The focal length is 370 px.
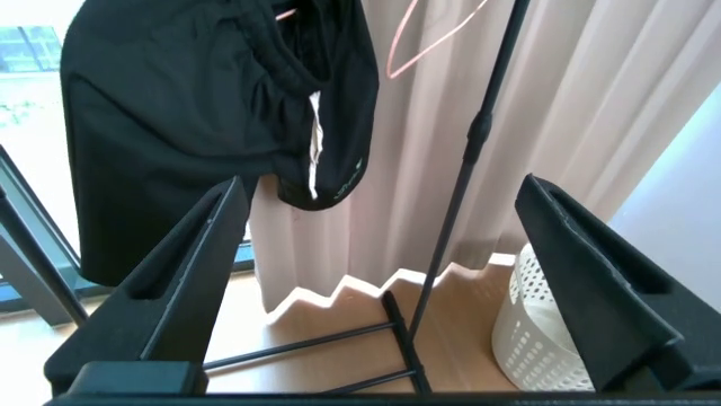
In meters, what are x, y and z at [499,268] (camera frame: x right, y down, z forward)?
(0.573, 0.275, 1.523)

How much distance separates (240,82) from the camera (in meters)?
0.39

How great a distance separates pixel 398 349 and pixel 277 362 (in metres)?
0.39

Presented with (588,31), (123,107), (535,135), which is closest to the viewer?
(123,107)

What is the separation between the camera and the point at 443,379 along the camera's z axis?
114.6 cm

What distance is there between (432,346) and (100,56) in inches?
46.84

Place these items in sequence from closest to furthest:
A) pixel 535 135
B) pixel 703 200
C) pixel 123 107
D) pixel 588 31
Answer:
pixel 123 107, pixel 588 31, pixel 535 135, pixel 703 200

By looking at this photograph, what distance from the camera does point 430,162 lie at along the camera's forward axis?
1068 millimetres

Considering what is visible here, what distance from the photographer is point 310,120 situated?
479 mm

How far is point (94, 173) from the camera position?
0.34m

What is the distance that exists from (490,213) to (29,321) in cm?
158.8

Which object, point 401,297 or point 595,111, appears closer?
point 595,111

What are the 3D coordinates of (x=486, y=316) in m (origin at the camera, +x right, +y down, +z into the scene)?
(0.455, 0.414, 1.339)

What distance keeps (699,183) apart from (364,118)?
1245 millimetres

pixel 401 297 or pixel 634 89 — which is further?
pixel 401 297

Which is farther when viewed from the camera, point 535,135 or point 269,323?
point 269,323

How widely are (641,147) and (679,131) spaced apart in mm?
133

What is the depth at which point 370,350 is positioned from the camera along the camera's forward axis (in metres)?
1.20

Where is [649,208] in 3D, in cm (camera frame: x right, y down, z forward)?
(108.9, 2.3, 139.1)

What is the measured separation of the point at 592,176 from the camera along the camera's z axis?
49.75 inches

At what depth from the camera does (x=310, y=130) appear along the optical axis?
0.49 m

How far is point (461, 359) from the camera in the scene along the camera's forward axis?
3.947 ft

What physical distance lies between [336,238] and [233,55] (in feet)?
2.63
